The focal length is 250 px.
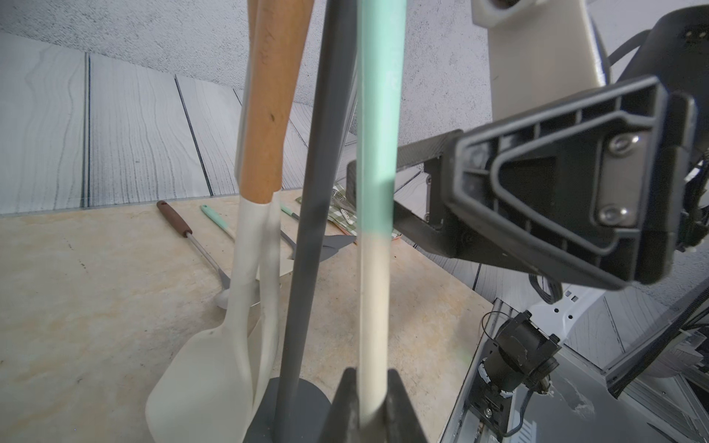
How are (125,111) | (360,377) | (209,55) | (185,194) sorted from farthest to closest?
(185,194), (209,55), (125,111), (360,377)

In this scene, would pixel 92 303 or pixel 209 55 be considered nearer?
pixel 92 303

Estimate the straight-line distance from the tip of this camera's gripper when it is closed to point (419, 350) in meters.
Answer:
0.42

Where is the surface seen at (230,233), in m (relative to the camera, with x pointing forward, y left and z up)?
(0.528, 0.283, 0.001)

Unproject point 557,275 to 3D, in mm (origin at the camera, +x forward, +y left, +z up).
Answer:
(88, -69, -13)

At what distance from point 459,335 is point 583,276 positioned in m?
0.53

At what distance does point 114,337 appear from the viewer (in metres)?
0.31

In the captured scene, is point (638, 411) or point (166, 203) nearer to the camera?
point (166, 203)

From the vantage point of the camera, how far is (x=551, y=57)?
4.16 inches

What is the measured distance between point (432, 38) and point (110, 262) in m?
0.88

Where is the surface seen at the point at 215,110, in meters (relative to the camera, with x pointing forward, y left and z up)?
(0.589, 0.352, 0.277)

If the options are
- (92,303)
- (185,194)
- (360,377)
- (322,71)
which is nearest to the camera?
(360,377)

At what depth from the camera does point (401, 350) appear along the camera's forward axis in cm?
45.9

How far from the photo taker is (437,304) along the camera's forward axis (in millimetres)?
607

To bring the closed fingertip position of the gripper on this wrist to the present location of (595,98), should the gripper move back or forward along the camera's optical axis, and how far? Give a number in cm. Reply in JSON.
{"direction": "back", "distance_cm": 2.1}

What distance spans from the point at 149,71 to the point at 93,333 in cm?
45.0

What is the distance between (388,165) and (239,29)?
709mm

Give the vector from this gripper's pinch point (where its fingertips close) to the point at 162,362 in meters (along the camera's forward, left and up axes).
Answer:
(0.214, 0.252, -0.099)

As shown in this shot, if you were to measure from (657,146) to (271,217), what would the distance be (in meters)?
0.15

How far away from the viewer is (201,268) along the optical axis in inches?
17.34

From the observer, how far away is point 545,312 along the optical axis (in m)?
0.41

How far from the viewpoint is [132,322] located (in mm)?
331

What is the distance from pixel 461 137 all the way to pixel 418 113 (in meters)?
0.79

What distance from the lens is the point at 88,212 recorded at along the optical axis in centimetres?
44.6

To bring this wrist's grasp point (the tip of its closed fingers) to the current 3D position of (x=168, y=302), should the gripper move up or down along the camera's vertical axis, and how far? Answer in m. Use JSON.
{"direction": "down", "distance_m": 0.045}

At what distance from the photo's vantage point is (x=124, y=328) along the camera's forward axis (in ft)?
1.06

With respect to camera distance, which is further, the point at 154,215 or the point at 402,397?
the point at 154,215
